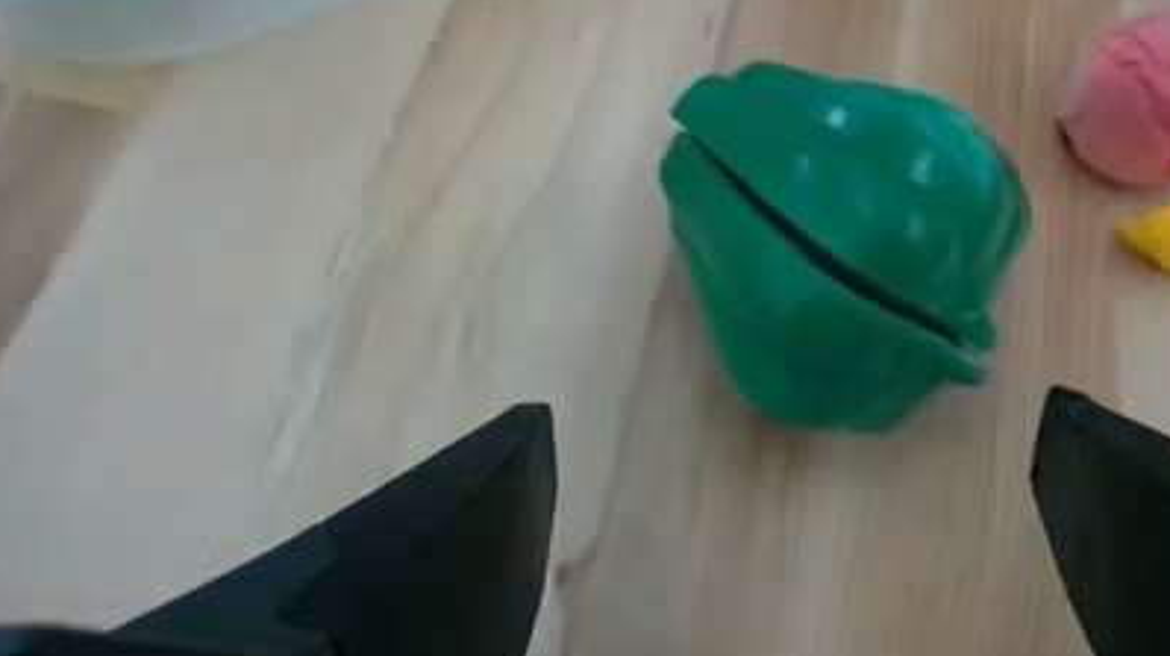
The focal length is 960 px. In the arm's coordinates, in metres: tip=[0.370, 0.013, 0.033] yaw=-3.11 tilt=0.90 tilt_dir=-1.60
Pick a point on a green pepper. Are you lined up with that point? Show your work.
Green pepper: pixel (845, 242)
Spot straight below the gripper: (753, 533)
Offset right in the image: about 0.008 m
Offset up in the image: about 0.025 m
Image right, in the arm's axes = (cos(yaw), sin(yaw)) = (cos(-3.11), sin(-3.11)) = (-1.000, -0.032)
Image up, in the arm's axes = (-sin(yaw), cos(yaw)) = (0.032, -1.000)
Move = offset right * image right + offset up * image up = 0.008 * (-1.000, -0.032) + 0.025 * (0.032, -1.000) = (-0.007, -0.025) m
Goal = tip + move = (0.370, 0.013) + (-0.007, -0.025) = (0.363, -0.012) m
Length of the move = sqrt((-0.007)^2 + (-0.025)^2) = 0.026 m
Lined up (within 0.02 m)? 0.026 >= 0.02, so no
